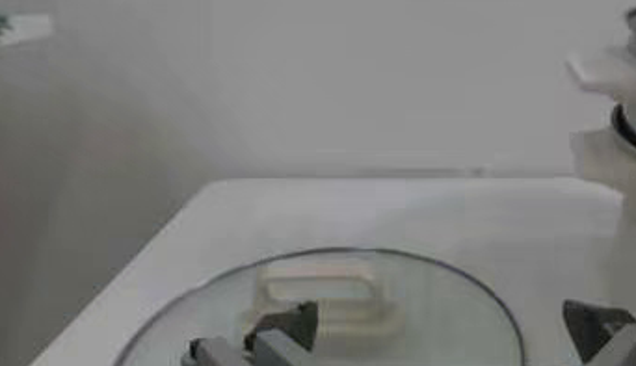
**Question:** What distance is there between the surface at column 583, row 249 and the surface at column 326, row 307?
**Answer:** 0.266 m.

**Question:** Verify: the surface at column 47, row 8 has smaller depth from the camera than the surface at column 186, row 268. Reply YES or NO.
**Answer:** NO.

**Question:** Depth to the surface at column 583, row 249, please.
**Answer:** 0.538 m.

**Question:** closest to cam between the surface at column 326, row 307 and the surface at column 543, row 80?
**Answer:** The surface at column 326, row 307.

